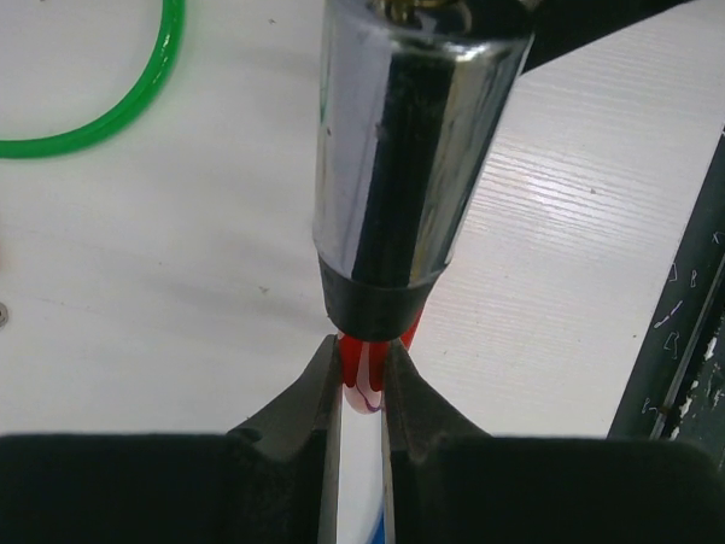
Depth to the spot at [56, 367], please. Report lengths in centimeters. About 34.9 cm.
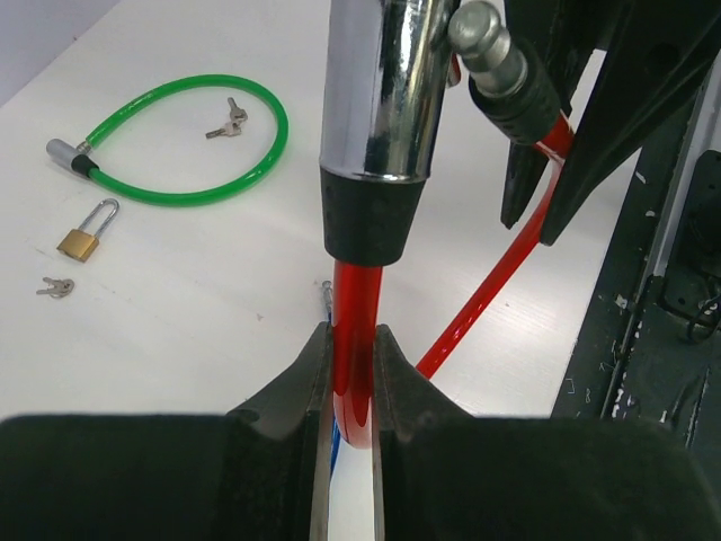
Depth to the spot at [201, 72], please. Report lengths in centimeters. About 54.1 cm.
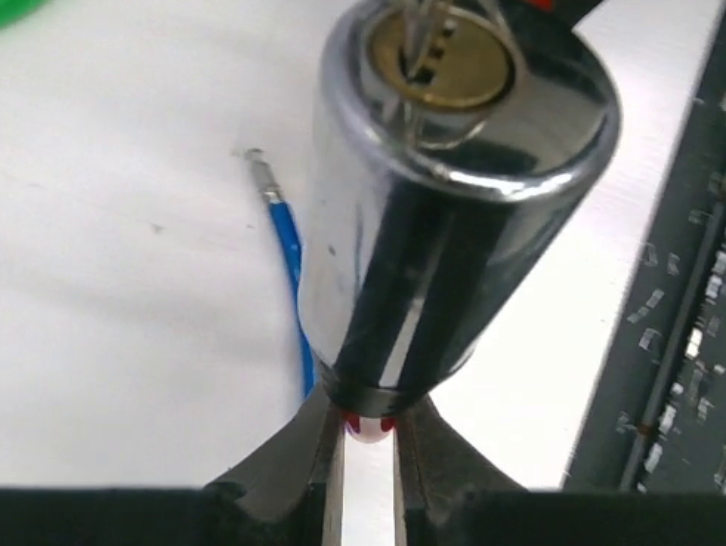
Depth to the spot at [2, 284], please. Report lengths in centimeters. About 33.1 cm.
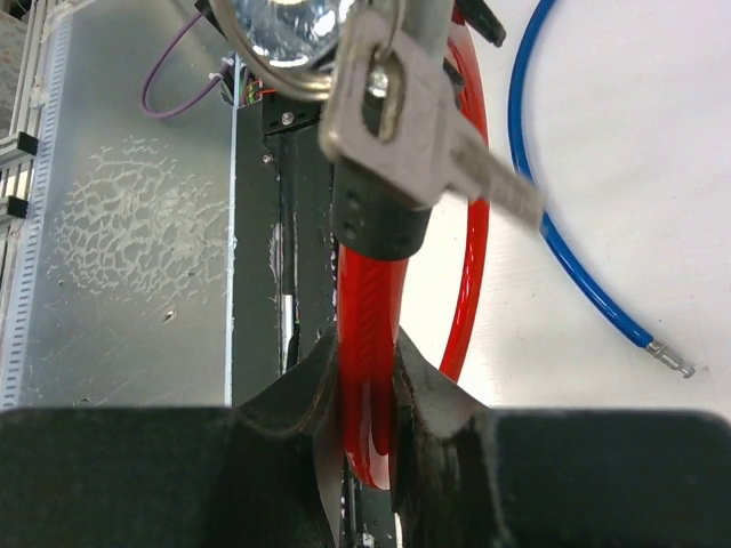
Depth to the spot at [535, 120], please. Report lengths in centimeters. About 39.4 cm.
